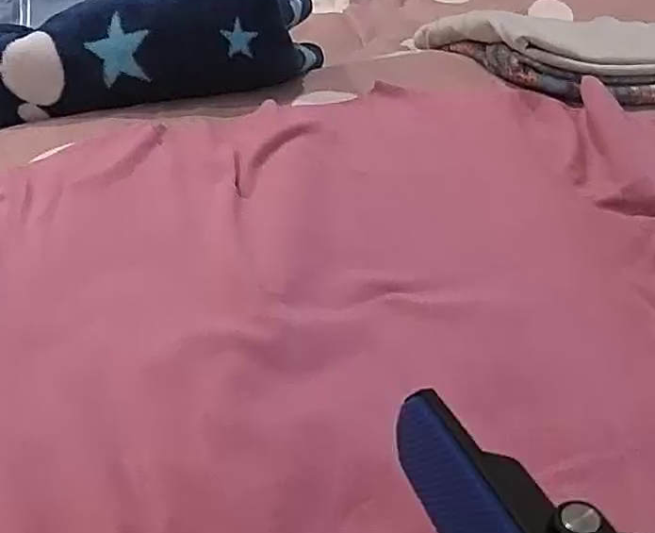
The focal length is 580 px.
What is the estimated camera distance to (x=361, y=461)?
20.2cm

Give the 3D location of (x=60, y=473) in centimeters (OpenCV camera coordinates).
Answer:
(-9.5, 8.0, 19.0)

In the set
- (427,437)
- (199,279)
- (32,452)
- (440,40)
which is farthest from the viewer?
(440,40)

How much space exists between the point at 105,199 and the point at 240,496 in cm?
20.8

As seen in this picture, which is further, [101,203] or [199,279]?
[101,203]

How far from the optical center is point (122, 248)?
0.289 m

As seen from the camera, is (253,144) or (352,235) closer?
(352,235)

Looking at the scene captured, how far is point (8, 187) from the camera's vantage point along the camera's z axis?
0.331 metres

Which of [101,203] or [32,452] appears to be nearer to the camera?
[32,452]

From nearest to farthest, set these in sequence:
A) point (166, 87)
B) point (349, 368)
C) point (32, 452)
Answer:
point (32, 452) < point (349, 368) < point (166, 87)

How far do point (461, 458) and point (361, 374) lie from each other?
0.449ft

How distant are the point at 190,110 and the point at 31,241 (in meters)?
0.162

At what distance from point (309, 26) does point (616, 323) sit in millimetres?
605

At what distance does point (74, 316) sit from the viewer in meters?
0.252

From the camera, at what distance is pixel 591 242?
0.290 m

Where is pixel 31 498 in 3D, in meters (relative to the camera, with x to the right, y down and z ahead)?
(-0.103, 0.088, 0.181)

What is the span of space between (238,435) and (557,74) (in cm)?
33.6

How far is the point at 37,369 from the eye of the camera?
22.8 centimetres

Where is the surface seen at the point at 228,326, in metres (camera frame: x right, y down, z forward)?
(-0.042, 0.026, 0.245)

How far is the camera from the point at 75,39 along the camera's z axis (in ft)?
1.260

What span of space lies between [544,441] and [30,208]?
0.309m

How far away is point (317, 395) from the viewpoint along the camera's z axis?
0.224m

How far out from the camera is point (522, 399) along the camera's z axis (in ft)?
0.734
